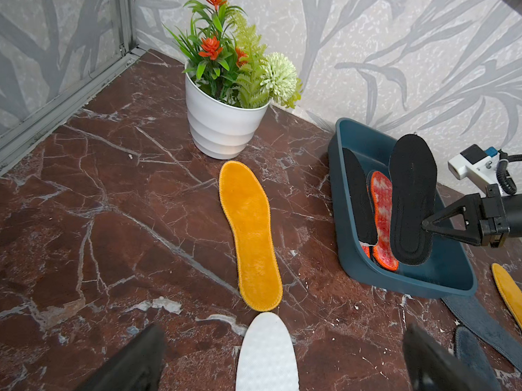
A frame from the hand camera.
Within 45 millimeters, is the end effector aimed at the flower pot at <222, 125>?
no
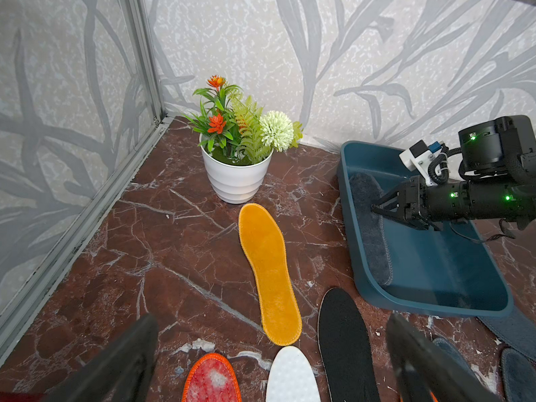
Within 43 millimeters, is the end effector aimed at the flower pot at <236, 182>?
no
